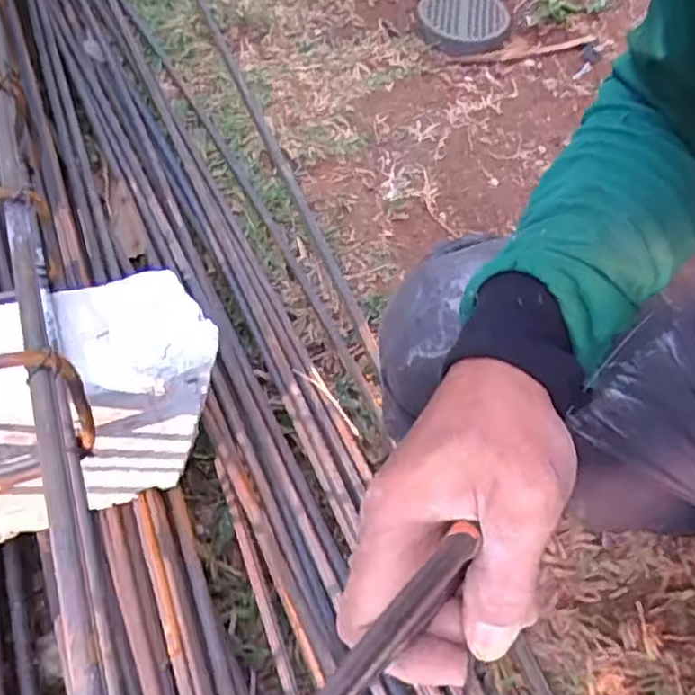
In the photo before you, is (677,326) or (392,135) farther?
(392,135)

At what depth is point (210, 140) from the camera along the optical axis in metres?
1.01

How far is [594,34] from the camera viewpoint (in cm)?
117.8

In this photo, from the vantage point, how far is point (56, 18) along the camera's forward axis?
1.14m

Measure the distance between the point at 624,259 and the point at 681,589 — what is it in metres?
0.43

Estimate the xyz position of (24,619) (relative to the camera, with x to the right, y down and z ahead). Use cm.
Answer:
(-30.0, 25.3, 63.8)

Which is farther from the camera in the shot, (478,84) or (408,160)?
(478,84)

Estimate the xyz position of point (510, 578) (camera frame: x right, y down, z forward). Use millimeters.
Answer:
(57, 81, 246)

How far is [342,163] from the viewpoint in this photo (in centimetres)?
102.6

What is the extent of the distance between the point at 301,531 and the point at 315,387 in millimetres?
158

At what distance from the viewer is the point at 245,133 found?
3.360ft

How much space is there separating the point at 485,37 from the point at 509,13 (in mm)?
93

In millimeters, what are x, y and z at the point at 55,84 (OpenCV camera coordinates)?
(-437, -392, 986)

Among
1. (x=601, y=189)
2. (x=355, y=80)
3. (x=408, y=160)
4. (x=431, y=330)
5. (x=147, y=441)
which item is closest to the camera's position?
(x=601, y=189)

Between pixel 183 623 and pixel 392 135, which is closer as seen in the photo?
pixel 183 623

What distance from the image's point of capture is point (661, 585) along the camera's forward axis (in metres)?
0.65

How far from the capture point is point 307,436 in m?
0.70

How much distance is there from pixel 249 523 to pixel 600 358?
1.331ft

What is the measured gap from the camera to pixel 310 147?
3.403 ft

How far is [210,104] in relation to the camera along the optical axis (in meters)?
1.06

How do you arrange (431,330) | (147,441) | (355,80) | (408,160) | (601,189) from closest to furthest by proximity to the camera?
1. (601,189)
2. (431,330)
3. (147,441)
4. (408,160)
5. (355,80)

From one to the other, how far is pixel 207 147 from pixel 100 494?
582 mm

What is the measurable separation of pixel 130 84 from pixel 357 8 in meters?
0.45
